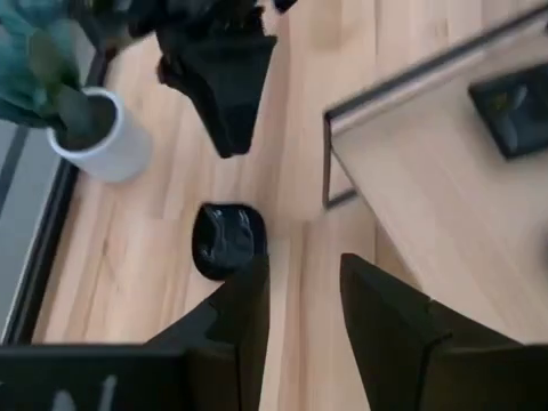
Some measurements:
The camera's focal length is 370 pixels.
Pick the farther one: the surface at [419, 126] or the surface at [39, 252].
A: the surface at [419, 126]
B: the surface at [39, 252]
B
Depth reading at the surface at [504, 298]?
A: 13.5 cm
B: 23.1 cm
B
What's the length of the vector from the surface at [419, 126] to the surface at [120, 328]?
A: 77.5 cm
B: 37.2 cm
B
distance from camera to the surface at [120, 328]?
A: 19.2 cm
B: 60.8 cm
C: 28.2 cm
D: 41.4 cm
D
Please tell me the depth of the surface at [5, 194] as seen from the camera.
A: 329.7 cm
B: 156.9 cm
C: 74.6 cm
B
